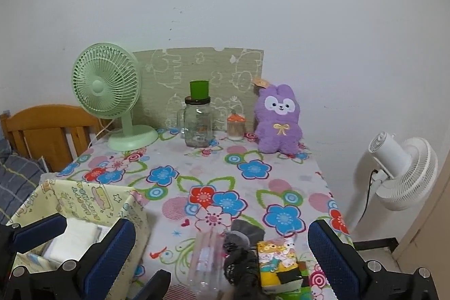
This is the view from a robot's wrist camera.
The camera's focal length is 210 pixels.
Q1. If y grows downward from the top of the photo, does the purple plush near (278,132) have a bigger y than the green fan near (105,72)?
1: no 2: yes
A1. 2

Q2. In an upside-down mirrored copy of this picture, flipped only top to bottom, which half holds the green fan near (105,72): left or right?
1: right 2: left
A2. 2

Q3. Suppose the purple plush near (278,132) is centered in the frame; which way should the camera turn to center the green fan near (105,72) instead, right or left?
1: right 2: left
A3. 2

